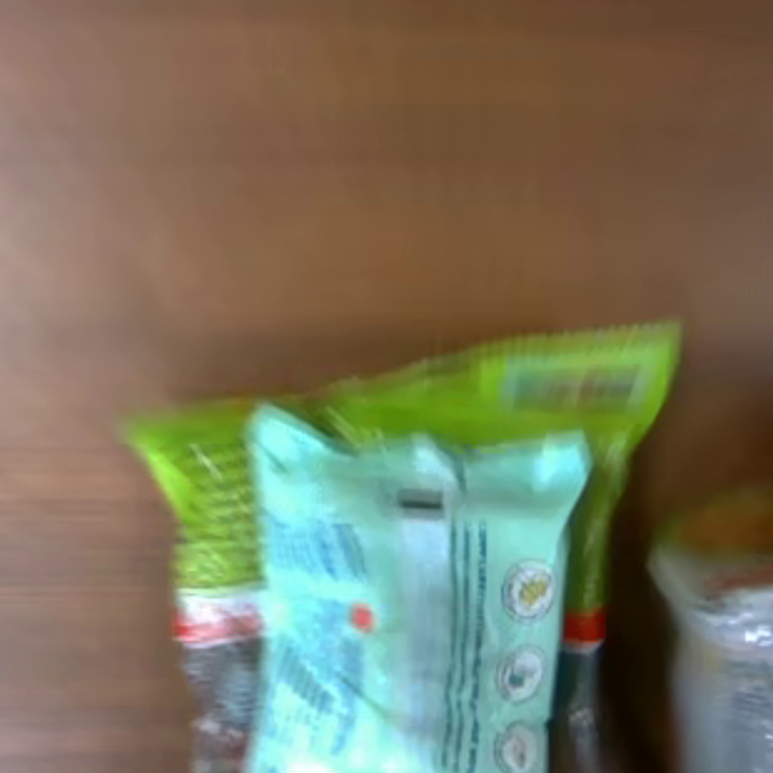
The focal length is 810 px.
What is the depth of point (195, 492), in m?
0.21
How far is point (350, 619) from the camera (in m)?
0.21
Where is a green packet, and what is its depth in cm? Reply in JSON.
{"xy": [539, 385], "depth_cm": 21.9}
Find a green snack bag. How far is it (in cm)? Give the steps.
Pixel: (412, 529)
Opposite edges: (263, 595), (562, 600)
Apparent size = sqrt((562 - 263)**2 + (600 - 595)**2) = 299 px
True size ~ 7.8 cm
Depth = focal length * true size / apparent size = 810 * 7.8 / 299 = 21.1 cm
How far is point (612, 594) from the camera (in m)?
0.25
